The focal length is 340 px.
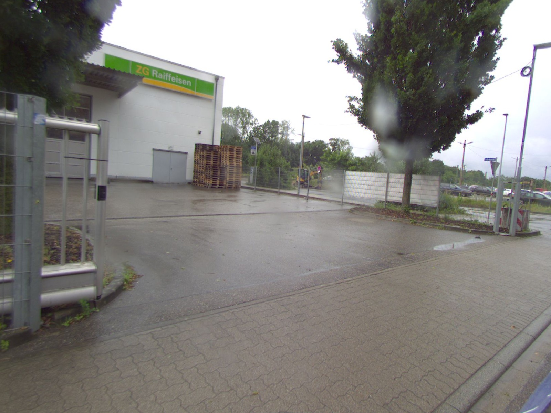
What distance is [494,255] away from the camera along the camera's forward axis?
7.18 meters

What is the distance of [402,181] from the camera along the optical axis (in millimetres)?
14965

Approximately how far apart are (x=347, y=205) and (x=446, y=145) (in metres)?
5.50

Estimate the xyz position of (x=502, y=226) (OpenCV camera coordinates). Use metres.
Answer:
(8.04, 0.68, 11.87)

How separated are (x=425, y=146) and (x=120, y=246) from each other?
11080 mm

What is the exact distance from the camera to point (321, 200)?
61.6 ft

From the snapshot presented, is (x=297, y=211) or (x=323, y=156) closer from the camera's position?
(x=297, y=211)

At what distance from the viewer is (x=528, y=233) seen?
10843mm

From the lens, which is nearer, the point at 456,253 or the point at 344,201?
the point at 456,253

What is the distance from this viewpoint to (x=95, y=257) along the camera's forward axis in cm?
469

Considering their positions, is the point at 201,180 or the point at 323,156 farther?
the point at 323,156

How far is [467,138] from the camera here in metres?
53.8

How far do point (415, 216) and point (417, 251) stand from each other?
21.1 feet

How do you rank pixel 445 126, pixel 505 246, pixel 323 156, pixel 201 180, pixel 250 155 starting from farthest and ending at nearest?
pixel 323 156 > pixel 250 155 > pixel 201 180 > pixel 445 126 > pixel 505 246

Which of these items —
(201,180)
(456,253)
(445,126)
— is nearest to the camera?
(456,253)

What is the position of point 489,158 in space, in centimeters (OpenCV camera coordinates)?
(1170, -253, 1829)

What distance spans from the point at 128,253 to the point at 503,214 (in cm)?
1125

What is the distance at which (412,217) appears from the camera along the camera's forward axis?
12093mm

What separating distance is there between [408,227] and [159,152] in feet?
60.6

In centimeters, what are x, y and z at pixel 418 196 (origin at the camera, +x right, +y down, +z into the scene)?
(611, -42, 1437)

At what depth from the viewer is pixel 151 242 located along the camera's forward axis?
252 inches

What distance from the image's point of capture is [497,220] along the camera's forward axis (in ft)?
35.9

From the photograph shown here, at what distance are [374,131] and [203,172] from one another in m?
13.0
